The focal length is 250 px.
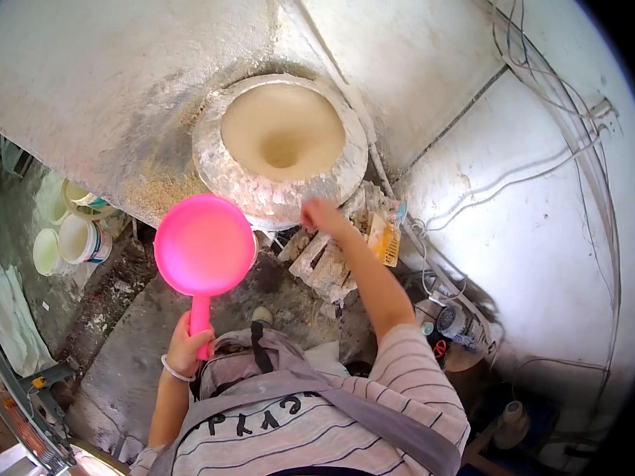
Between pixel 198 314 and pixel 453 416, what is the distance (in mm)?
399

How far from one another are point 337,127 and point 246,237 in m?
0.504

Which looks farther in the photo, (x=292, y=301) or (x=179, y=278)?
(x=292, y=301)

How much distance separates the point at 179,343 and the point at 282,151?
0.667 metres

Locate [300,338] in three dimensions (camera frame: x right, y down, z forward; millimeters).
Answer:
(-90, 579, 1329)

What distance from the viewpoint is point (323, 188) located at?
2.025 ft

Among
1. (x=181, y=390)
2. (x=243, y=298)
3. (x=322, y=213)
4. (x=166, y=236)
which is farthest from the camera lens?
(x=243, y=298)

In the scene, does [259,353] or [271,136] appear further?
[271,136]

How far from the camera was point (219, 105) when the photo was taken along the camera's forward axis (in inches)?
23.11

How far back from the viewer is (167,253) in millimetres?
371

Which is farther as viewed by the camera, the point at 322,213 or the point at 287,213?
the point at 287,213

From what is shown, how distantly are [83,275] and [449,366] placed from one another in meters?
2.183

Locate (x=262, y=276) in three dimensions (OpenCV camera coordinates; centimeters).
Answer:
(-29.8, 21.0, 131.1)

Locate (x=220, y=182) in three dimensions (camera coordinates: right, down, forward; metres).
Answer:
(-0.241, -0.140, 0.571)

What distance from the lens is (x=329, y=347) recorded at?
129.9cm

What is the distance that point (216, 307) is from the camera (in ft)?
4.030

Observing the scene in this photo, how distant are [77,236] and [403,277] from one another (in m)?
1.805

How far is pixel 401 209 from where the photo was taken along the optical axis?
773mm

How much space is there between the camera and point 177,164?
743 millimetres

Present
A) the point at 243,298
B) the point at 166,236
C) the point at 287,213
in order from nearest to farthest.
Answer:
the point at 166,236
the point at 287,213
the point at 243,298

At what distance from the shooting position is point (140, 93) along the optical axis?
378mm

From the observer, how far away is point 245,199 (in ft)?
1.901

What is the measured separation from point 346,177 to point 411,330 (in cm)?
43.9
